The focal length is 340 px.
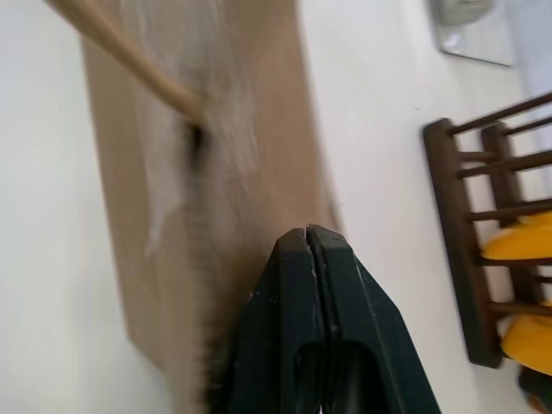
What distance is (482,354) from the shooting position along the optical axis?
0.273 metres

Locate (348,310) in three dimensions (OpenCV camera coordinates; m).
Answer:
(0.014, 0.019, 0.062)

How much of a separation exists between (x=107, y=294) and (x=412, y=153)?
263mm

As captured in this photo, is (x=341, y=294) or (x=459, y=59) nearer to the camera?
(x=341, y=294)

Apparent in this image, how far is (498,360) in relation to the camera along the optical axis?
27.3 cm

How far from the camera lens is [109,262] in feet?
0.523

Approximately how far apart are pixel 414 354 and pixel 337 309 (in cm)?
1.6

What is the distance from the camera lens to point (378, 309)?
6.5cm

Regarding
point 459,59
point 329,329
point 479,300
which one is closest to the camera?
point 329,329

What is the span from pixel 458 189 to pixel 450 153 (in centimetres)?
3.2

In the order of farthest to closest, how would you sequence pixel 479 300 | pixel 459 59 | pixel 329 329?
pixel 459 59, pixel 479 300, pixel 329 329

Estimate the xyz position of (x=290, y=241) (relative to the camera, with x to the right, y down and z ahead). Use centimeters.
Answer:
(0.4, 0.8, 8.0)

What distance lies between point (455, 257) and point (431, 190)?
0.062m

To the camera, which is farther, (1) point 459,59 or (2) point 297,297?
(1) point 459,59

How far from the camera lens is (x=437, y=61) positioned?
1.178 ft

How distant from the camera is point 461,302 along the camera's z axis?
0.934ft

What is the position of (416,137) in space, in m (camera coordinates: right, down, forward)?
(0.133, -0.063, 0.309)

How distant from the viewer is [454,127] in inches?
11.91

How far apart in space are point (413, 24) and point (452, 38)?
0.065 meters

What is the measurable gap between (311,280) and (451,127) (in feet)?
0.971

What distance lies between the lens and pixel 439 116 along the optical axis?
1.103ft

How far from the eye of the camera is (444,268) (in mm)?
292
